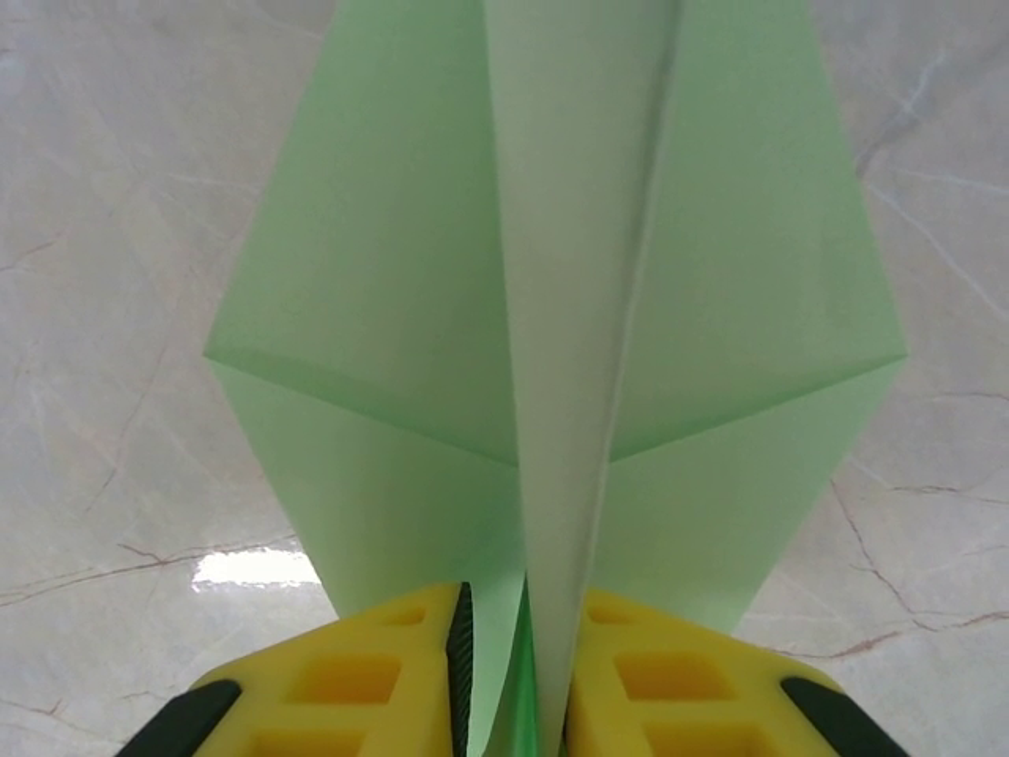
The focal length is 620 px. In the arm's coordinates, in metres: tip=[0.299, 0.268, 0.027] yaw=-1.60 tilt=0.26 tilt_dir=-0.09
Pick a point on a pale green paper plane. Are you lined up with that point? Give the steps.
Pale green paper plane: pixel (552, 286)
Going straight down, the gripper lands at: (505, 566)
Offset right in the image ≈ 0.009 m
Offset up in the image ≈ 0.048 m
Image right, in the arm's axes = (cos(yaw), sin(yaw)) = (cos(-1.60), sin(-1.60)) = (-0.029, -1.000)
Image up, in the arm's axes = (-sin(yaw), cos(yaw)) = (1.000, -0.029)
Move = offset right × image right + offset up × image up = 0.009 × (-0.029, -1.000) + 0.048 × (1.000, -0.029) = (0.048, -0.010) m
Target = tip + move = (0.299, 0.268) + (0.048, -0.010) = (0.347, 0.258) m
Distance to move = √(0.048² + (-0.010)²) = 0.049 m
Lined up (within 0.02 m)? 0.049 ≥ 0.02, so no
